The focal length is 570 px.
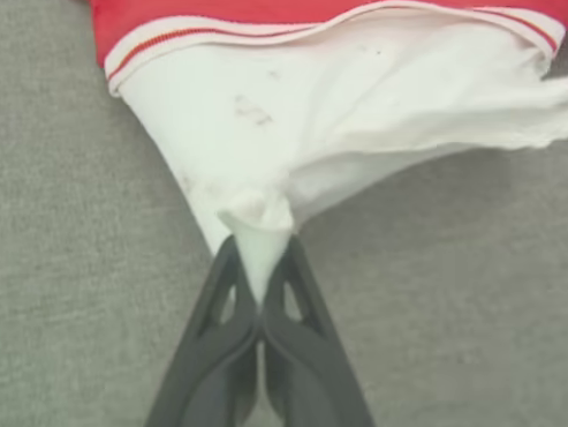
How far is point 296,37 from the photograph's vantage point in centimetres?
20.0

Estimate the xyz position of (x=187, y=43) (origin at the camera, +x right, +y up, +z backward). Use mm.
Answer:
(-33, 58, -193)

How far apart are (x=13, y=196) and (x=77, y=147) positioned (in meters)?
0.027

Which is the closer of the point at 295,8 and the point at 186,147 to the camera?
the point at 186,147

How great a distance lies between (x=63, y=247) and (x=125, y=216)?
2.1 cm

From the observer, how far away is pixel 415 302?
0.176 metres

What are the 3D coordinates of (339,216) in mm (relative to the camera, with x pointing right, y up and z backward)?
(19, -1, -189)

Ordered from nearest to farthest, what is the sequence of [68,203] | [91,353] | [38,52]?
[91,353] < [68,203] < [38,52]

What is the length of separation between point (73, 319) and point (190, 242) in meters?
0.041

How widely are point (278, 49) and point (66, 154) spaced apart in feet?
0.264

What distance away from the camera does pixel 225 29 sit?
200 millimetres

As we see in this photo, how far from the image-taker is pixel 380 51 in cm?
19.5

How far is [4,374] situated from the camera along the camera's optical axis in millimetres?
149

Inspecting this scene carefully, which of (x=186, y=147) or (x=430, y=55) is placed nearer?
(x=186, y=147)

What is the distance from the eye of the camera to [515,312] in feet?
0.584

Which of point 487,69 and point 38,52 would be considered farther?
point 38,52

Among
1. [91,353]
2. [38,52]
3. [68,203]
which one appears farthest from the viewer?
[38,52]

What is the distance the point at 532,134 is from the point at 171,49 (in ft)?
0.396

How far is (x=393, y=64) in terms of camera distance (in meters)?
0.190

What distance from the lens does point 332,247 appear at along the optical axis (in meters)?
0.182

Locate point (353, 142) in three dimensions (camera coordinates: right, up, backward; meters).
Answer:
(0.020, 0.021, -0.165)

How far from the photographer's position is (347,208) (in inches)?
7.50

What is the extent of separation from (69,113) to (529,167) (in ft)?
0.554
